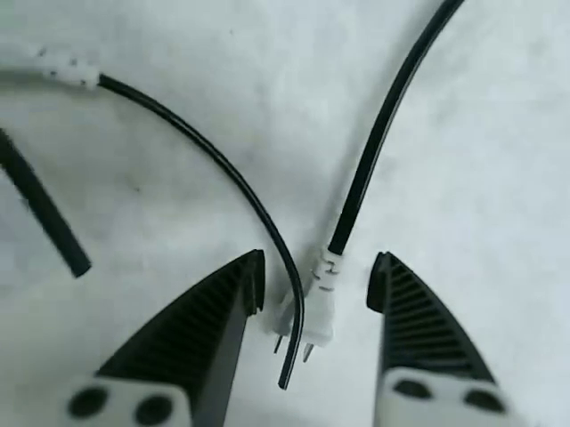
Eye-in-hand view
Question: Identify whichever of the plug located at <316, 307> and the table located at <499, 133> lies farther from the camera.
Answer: The plug, it's more distant.

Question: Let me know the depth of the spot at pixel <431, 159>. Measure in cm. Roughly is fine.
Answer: About 13 cm from the camera.

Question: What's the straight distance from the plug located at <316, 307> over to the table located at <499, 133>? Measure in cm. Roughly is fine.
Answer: It comes to 9 cm.

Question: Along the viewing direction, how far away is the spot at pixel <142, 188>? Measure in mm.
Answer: The camera is 141 mm from the spot at pixel <142, 188>.

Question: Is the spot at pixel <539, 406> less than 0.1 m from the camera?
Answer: no

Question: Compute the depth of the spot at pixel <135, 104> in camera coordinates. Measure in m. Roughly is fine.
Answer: Close to 0.13 m.

